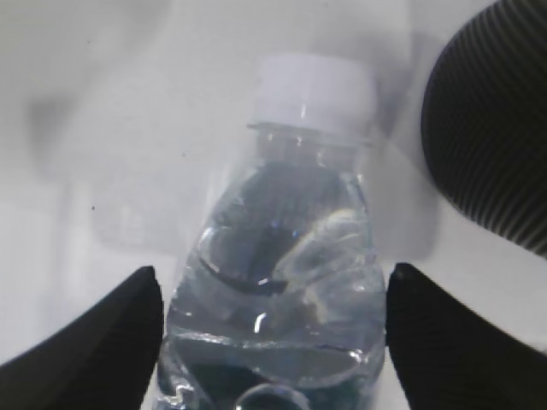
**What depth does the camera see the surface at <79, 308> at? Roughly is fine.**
16cm

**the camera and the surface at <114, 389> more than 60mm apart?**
yes

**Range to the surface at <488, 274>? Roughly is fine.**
14cm

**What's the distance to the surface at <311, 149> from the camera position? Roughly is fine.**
14cm

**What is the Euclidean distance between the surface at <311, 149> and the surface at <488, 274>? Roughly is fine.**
7cm

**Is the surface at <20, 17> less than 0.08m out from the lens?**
no

